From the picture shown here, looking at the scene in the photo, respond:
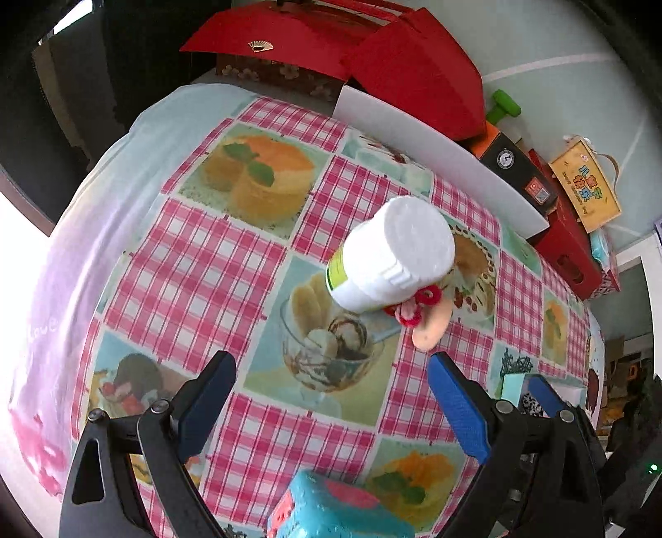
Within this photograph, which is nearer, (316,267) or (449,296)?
(316,267)

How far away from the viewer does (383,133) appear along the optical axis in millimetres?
309

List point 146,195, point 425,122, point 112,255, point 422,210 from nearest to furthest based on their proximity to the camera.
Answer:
point 422,210 → point 112,255 → point 146,195 → point 425,122

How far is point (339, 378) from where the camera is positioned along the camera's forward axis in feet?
0.640

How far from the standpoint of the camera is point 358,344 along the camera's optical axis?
0.684 feet

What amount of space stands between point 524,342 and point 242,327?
1.116 ft

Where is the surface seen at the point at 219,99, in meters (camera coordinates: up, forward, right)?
(0.236, 0.237, -0.140)

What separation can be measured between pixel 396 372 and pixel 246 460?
0.147 m

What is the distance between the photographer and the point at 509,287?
277 mm

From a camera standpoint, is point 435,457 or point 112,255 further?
point 435,457

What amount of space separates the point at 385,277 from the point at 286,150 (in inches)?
7.29

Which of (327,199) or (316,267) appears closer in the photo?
(316,267)

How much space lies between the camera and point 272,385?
179mm

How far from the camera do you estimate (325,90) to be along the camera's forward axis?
1.224 feet

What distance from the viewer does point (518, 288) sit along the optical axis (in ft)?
0.925

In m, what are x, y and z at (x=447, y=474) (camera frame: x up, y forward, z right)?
(-0.197, 0.188, 0.123)

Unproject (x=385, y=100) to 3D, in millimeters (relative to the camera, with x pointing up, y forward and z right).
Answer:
(251, 275, 76)

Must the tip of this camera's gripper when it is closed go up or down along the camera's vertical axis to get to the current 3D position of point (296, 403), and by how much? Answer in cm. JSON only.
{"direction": "down", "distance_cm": 5.7}

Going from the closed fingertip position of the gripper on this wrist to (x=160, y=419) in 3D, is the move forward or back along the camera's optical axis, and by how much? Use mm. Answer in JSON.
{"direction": "back", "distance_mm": 72}

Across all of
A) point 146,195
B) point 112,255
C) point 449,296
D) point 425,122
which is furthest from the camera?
point 425,122

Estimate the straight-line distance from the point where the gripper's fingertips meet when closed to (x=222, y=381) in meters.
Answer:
0.058

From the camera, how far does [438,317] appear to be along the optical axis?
7.21 inches

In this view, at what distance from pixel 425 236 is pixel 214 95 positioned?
0.317m

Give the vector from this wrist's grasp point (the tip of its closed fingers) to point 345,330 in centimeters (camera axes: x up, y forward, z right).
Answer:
(-0.3, 7.9, 1.4)

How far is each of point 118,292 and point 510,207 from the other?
0.515m

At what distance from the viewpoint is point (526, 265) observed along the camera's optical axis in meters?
0.299

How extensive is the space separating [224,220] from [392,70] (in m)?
0.277
